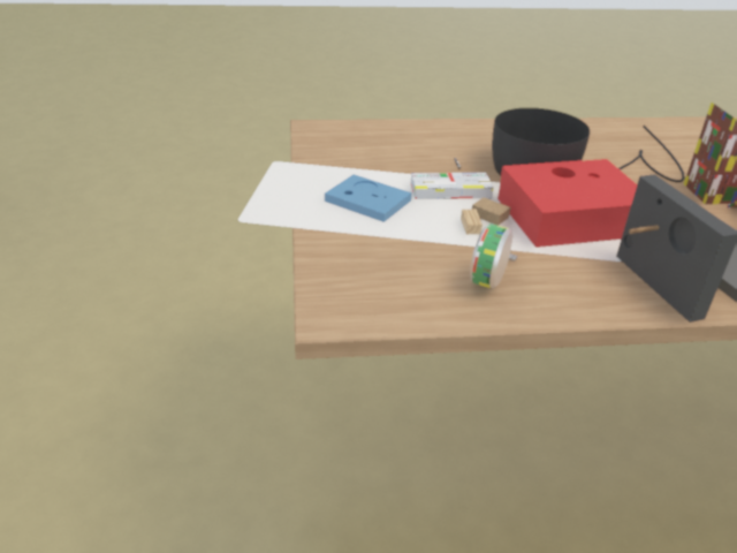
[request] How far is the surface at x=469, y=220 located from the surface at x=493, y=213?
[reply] 49 mm
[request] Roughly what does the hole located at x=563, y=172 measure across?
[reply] 40 mm
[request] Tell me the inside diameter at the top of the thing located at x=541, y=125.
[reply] 166 mm
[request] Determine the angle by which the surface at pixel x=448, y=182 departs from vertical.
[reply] 89°
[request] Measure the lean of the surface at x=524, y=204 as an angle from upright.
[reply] 0°
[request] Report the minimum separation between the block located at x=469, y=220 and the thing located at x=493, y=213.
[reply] 6 mm
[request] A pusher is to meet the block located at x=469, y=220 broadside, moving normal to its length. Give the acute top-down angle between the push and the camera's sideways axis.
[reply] 6°
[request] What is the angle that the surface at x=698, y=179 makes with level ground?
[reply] 90°
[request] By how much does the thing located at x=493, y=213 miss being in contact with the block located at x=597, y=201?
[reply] 6 mm
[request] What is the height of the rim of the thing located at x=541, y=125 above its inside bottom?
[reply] 85 mm
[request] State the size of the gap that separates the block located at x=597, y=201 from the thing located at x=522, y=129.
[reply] 11 mm
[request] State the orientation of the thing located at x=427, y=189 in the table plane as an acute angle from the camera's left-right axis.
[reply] 5°
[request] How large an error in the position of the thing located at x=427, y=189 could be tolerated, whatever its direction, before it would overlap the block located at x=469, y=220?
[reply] 67 mm
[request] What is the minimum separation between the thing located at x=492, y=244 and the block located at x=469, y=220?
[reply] 83 mm
